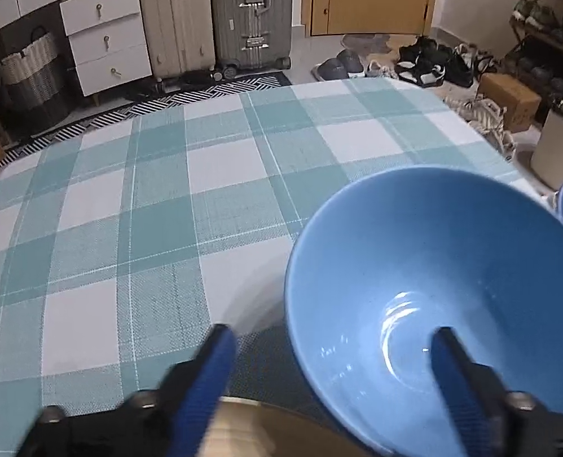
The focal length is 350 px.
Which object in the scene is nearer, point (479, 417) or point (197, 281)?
point (479, 417)

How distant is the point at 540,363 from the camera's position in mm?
155

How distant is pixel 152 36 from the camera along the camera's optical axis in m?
1.371

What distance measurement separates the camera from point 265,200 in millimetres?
332

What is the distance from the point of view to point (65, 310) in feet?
0.838

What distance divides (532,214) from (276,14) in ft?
5.343

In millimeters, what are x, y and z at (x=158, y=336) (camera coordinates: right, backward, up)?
(-95, -241, -80)

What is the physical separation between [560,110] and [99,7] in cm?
195.3

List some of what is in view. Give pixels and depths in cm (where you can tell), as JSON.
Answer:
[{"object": "teal-and-white checked cloth", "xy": [115, 235], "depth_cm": 30.9}, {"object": "stacked blue bowl", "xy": [445, 319]}]

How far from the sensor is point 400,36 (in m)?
2.146

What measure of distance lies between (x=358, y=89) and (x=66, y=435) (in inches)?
20.56

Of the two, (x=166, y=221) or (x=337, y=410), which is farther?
(x=166, y=221)

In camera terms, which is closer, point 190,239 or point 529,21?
point 190,239

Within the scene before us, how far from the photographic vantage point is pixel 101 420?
6.9 centimetres

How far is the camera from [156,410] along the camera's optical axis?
73mm

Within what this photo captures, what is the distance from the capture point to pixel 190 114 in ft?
1.473

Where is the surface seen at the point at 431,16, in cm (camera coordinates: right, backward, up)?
(107.7, -210.1, 165.3)

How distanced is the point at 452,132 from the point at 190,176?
337 millimetres
